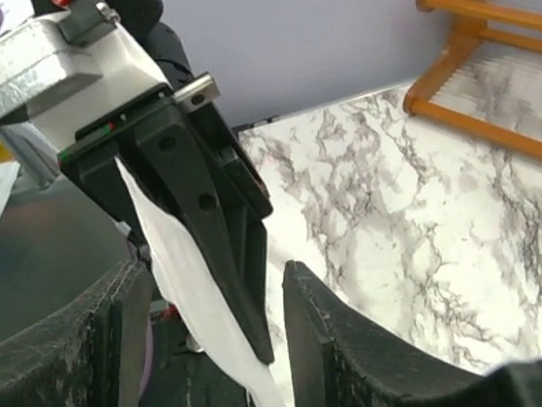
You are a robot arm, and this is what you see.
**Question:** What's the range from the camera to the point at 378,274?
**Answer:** 24.2 inches.

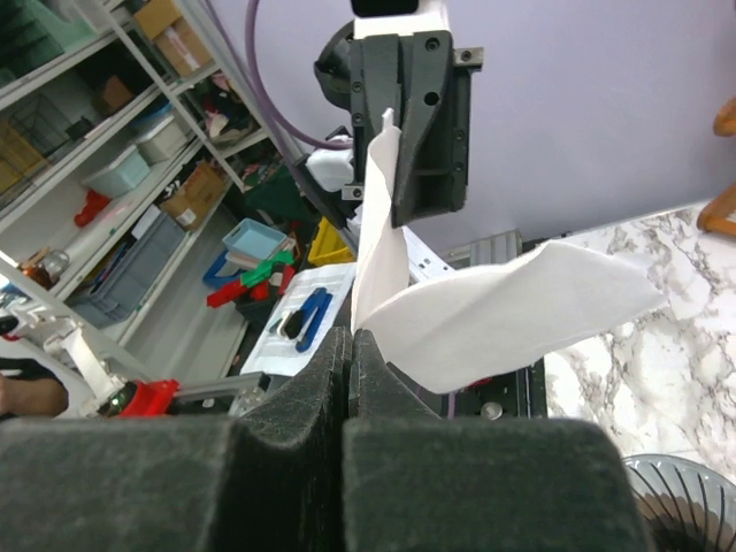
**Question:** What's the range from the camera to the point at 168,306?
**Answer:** 98.4 inches.

